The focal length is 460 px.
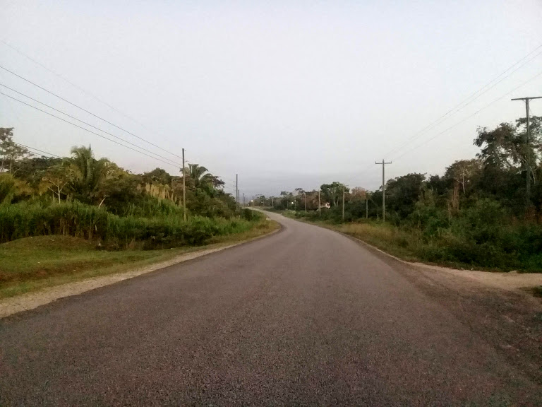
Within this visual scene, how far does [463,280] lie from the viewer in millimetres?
13094

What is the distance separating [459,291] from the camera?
1101 centimetres

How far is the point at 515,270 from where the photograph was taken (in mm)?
14750

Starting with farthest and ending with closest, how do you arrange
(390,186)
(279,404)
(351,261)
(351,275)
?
(390,186), (351,261), (351,275), (279,404)

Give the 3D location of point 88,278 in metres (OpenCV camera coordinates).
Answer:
(-5.08, 2.09, 12.73)

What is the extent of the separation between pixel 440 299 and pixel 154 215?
2785 cm

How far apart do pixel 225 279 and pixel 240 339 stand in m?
6.02

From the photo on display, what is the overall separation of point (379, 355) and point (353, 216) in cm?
6639

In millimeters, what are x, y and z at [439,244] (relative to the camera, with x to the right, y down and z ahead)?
(7547, 1819, 20500)

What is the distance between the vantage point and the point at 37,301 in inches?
356

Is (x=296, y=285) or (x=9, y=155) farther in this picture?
(x=9, y=155)

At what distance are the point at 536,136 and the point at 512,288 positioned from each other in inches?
993

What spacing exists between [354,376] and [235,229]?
38618mm

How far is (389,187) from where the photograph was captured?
65.6m

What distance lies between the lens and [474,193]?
1435 inches

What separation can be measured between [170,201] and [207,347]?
3556cm

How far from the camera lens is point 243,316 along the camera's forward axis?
7.80 metres

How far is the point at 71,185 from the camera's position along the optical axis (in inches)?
1339

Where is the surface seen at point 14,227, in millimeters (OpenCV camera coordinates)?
(-13360, 1231, 23812)

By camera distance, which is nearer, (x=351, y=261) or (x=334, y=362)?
(x=334, y=362)

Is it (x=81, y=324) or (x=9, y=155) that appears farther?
(x=9, y=155)

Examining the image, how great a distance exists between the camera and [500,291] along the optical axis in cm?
1080

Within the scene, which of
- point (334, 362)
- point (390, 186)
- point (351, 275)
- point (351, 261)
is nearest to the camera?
point (334, 362)
